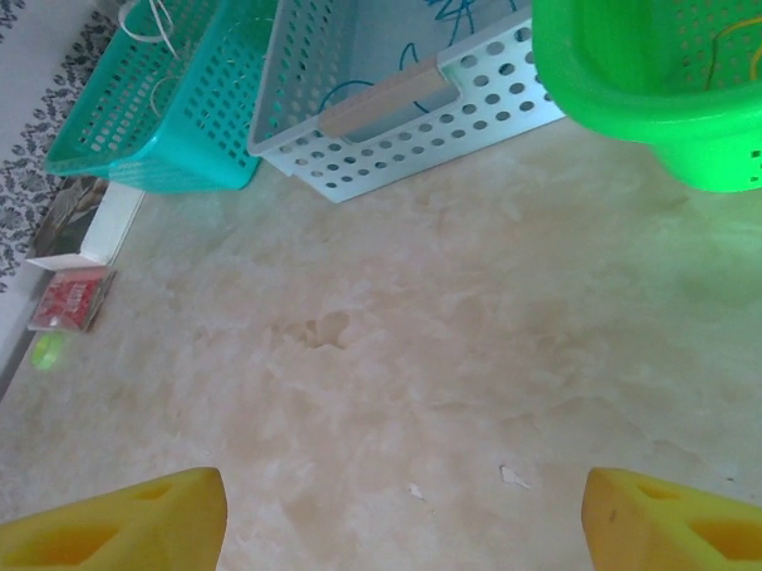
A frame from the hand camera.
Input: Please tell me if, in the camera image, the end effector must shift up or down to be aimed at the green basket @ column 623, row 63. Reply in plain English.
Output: The gripper should go up.
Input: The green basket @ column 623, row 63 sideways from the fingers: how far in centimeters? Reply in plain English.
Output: It's 10.5 centimeters right.
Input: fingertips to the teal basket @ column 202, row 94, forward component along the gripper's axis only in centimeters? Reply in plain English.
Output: About 36.9 centimeters.
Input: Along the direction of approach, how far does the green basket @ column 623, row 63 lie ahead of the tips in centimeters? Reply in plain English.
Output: Still 19.1 centimeters.
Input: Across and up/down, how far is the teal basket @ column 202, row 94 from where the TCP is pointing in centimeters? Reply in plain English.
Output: The move is 16.2 centimeters left and 5.4 centimeters up.
